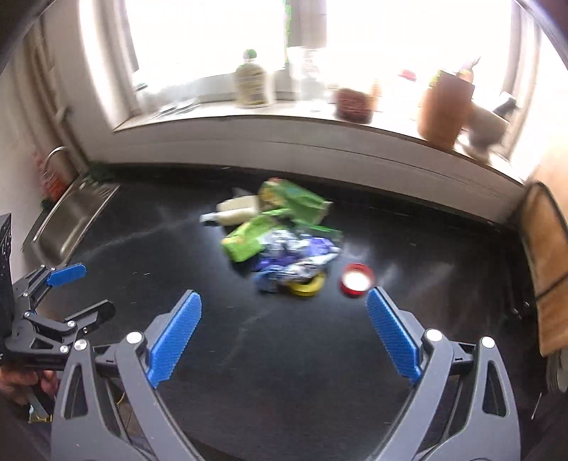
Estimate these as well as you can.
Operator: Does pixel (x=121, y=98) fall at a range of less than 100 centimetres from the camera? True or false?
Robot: True
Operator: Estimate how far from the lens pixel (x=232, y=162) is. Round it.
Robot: Around 48 centimetres
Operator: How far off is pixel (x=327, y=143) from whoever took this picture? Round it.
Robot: Around 38 centimetres
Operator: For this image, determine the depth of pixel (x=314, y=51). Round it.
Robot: Around 26 centimetres
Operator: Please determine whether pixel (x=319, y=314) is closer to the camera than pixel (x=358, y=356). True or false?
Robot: False
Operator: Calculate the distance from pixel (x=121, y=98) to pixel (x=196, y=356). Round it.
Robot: Around 75 centimetres
